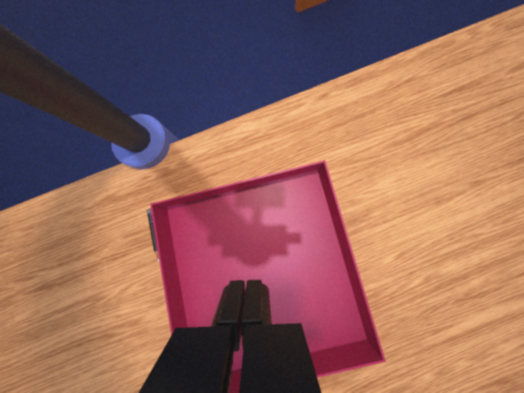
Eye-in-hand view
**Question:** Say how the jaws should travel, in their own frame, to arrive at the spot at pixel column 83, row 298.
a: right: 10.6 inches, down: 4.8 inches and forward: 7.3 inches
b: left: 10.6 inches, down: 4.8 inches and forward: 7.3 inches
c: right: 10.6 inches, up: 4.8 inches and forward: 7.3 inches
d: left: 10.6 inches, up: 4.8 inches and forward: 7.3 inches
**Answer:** b

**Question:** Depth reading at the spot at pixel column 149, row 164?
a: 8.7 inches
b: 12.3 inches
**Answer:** b

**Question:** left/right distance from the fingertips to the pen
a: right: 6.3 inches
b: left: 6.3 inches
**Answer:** b

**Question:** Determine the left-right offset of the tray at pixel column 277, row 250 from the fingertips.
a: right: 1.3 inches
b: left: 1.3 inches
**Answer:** a

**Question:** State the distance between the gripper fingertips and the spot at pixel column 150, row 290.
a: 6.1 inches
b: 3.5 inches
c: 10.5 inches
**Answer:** c

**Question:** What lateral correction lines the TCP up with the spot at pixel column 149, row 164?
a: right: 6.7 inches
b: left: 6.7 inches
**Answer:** b

